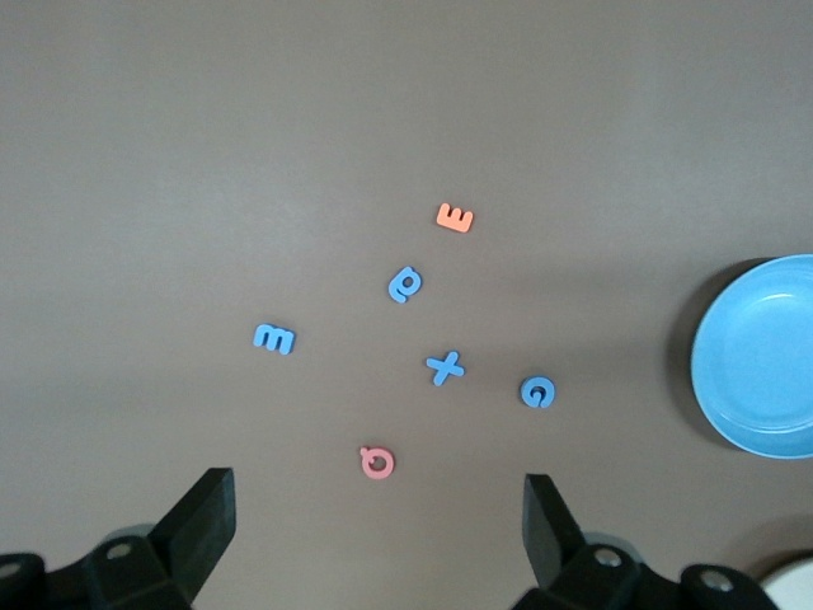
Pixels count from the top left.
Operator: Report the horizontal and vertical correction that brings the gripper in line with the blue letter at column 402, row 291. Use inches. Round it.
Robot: Right 0 inches, up 2 inches.
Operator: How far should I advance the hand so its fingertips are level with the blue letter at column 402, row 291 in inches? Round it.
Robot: 13 inches.
